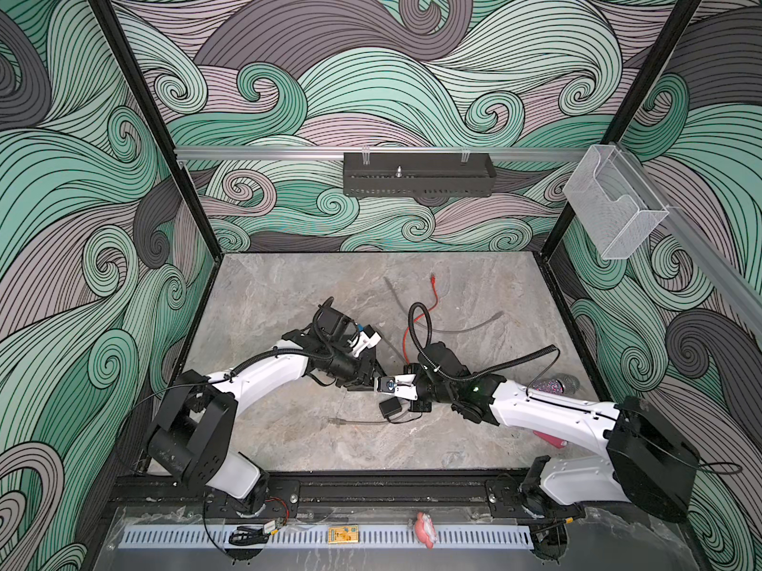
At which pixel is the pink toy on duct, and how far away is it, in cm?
(426, 529), 66.8 cm
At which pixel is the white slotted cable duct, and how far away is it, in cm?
(134, 536), 70.7 cm
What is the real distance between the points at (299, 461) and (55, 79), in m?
0.905
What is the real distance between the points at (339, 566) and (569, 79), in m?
1.209
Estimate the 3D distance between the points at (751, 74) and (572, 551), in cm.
96.0
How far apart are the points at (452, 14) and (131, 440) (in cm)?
122.4
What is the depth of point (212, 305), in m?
1.098
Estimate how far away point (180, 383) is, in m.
0.461
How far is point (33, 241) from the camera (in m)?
0.585
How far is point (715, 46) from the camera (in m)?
0.687
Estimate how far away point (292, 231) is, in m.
1.256
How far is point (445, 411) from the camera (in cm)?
88.0
